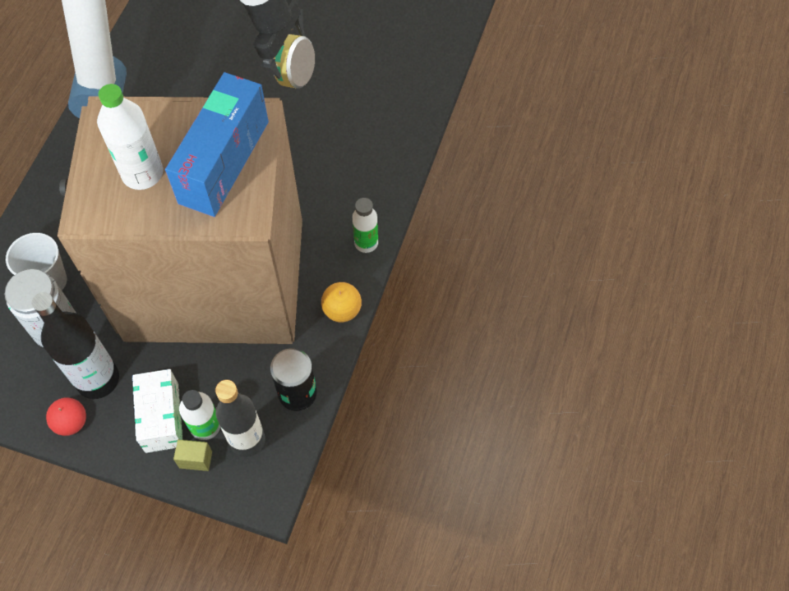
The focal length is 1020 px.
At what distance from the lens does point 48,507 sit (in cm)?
231.5

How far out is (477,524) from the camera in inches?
90.23

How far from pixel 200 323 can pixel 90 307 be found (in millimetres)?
239

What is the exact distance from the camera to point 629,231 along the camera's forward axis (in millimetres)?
2630

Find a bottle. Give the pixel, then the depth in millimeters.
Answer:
(238,420), 1551 millimeters

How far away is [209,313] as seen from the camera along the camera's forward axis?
1674 millimetres

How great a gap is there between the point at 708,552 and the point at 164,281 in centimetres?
139.0

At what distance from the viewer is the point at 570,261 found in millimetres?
2591

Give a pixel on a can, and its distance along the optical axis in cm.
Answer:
[295,61], 166.5 cm

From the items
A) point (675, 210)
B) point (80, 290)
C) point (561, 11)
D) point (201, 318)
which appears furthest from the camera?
point (561, 11)

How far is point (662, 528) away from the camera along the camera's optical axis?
7.500 ft

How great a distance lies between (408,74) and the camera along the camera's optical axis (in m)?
2.041

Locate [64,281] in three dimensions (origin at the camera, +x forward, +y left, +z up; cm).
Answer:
(182.2, 59.1, 2.4)

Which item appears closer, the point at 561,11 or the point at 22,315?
the point at 22,315

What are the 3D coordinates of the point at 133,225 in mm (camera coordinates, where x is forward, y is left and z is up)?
(1467, 376, 101)

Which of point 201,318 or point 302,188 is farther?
point 302,188

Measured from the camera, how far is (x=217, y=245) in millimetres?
1465

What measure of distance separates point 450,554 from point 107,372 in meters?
0.945

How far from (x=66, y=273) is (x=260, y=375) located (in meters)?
0.416
